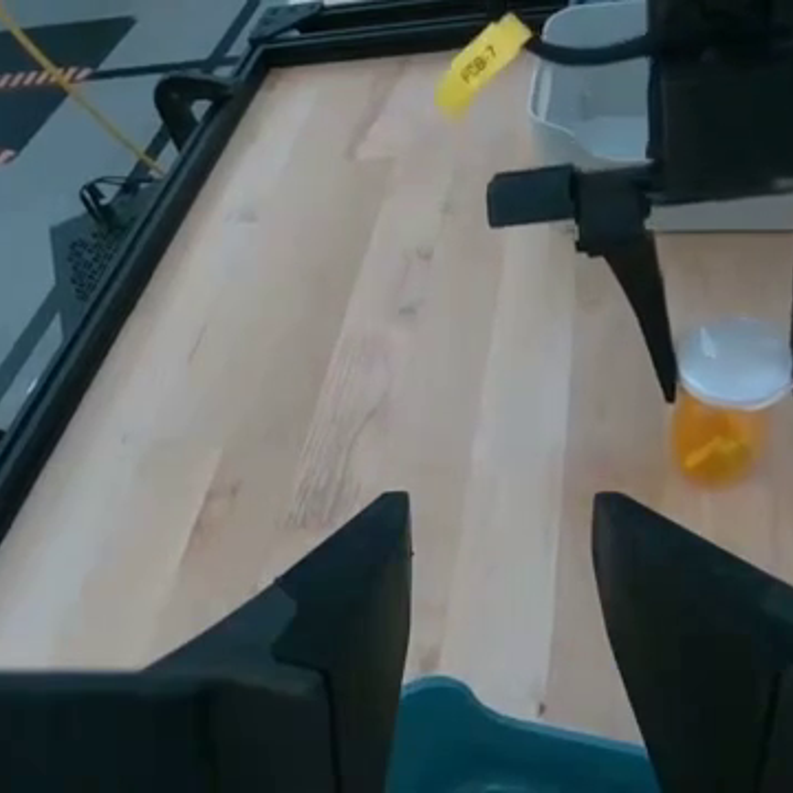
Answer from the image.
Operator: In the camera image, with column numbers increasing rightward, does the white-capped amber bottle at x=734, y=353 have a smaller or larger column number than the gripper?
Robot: Larger.
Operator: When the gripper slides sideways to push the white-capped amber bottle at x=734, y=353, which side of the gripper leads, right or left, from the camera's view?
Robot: Right.
